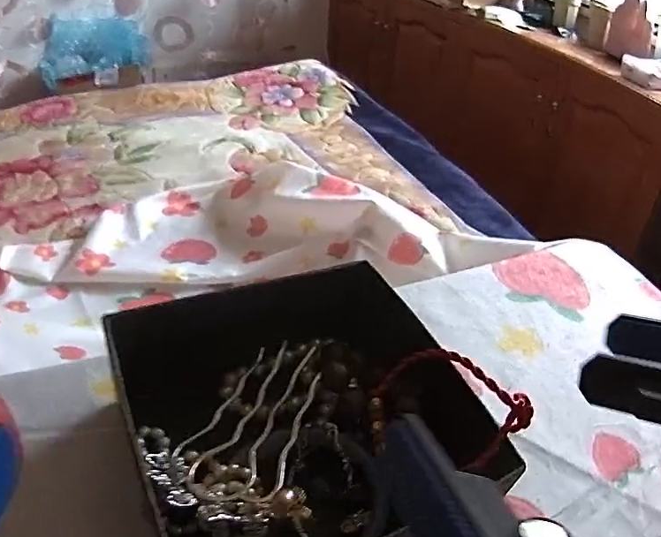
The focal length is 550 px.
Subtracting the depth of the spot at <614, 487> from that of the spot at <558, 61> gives 1.06 m.
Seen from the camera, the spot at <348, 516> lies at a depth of 0.21 m.
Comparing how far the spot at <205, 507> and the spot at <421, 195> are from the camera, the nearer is the spot at <205, 507>.
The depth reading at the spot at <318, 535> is 0.20 m.
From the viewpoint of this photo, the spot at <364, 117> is 1.26 m away.
